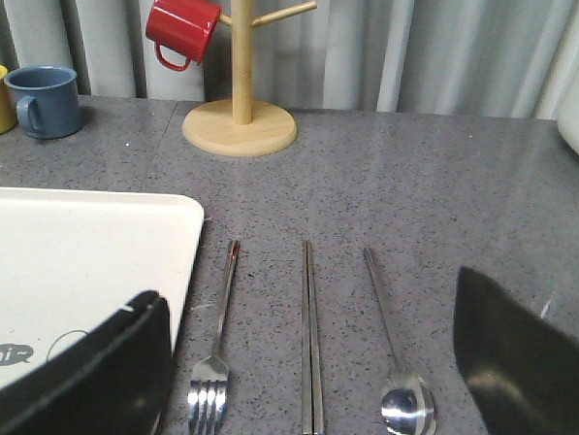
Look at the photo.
What's the left-right separation from the fingertips to the fork at (207, 396) in centimeters?
left by 6.8
From the tips of the fingers, how far is it to the white plate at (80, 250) in centimeters? Digits only.
36.4
Is the spoon less than 60 centimetres away from the gripper tips or not?
Yes
In the wrist camera's image, what's the vertical gap between the fork at (207, 396) and the gripper's pointing direction in centimeters?
down by 16.1
